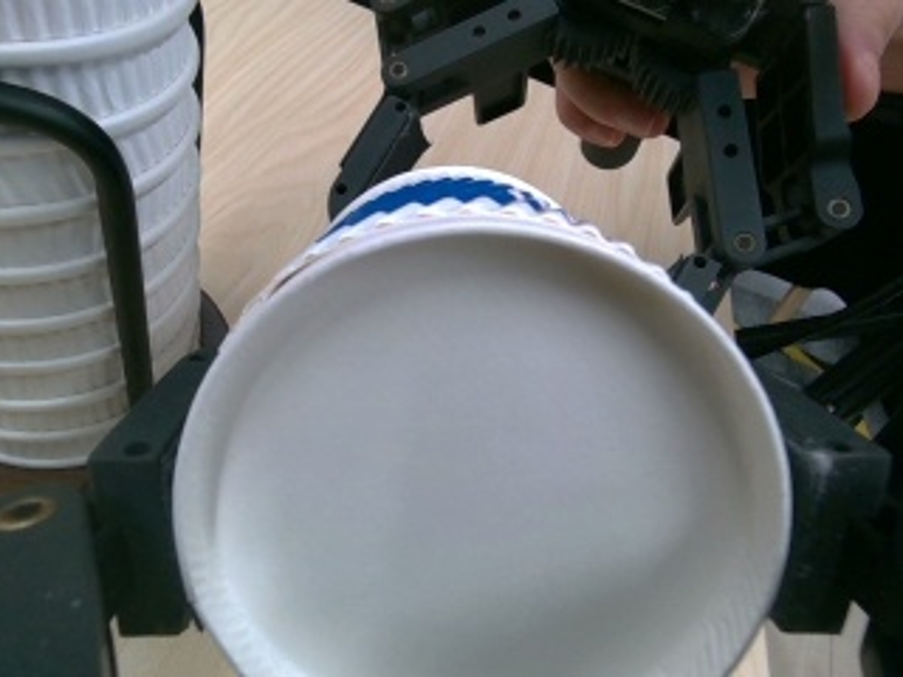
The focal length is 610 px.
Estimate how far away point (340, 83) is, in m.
0.397
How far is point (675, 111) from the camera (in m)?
0.157
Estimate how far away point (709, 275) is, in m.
0.141
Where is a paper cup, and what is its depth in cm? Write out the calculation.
Position in the image: (483, 475)
Opposite edges: (187, 421), (771, 421)
Apparent size = 771 - 187 = 584 px
Actual size: about 6.0 cm
Depth = focal length * actual size / apparent size = 610 * 6.0 / 584 = 6.3 cm
